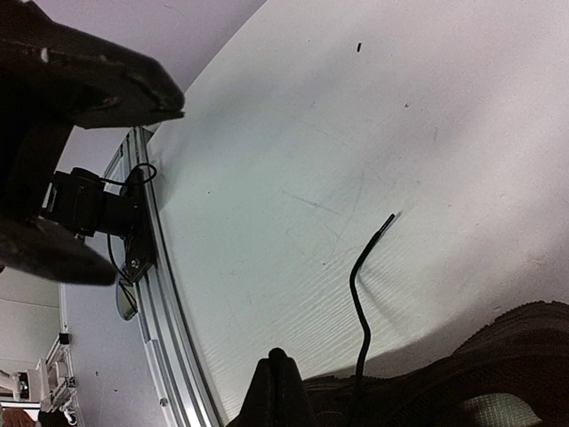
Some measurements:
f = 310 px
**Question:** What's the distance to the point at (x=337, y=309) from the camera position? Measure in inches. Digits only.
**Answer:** 9.1

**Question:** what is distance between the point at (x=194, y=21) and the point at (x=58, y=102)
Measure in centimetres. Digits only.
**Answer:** 44.1

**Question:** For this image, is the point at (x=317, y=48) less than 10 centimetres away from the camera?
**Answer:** no

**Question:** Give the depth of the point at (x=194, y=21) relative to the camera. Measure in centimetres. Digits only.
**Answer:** 41.8

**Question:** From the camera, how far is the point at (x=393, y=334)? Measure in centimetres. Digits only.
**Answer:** 19.8

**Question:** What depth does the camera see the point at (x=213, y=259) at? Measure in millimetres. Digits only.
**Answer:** 337

